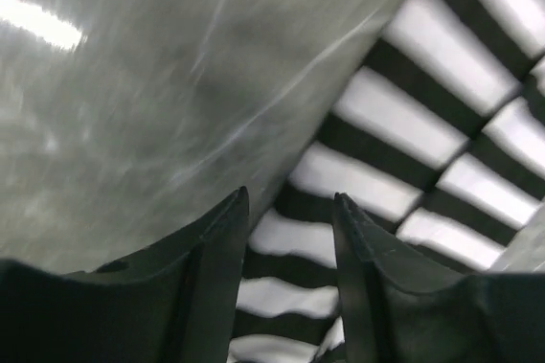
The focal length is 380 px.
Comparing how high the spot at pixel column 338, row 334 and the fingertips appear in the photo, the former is lower.
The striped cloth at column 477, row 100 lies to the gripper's right.
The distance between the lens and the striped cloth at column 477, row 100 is 8 inches.
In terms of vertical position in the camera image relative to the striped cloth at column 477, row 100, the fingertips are further down.
